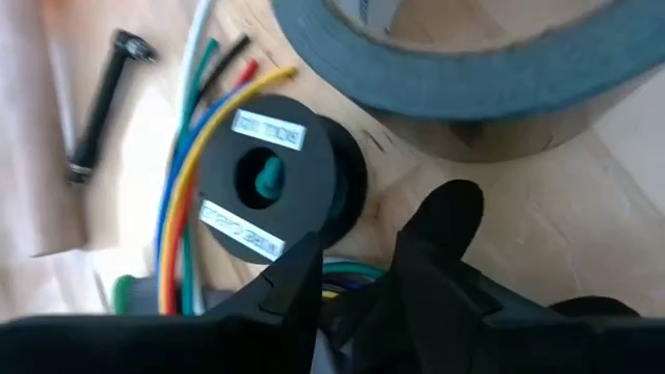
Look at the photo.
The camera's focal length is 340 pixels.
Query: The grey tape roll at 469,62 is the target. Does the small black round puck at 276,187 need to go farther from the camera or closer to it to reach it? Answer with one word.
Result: closer
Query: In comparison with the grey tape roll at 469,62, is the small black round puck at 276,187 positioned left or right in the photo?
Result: left
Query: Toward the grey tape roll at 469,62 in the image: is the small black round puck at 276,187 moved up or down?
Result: up
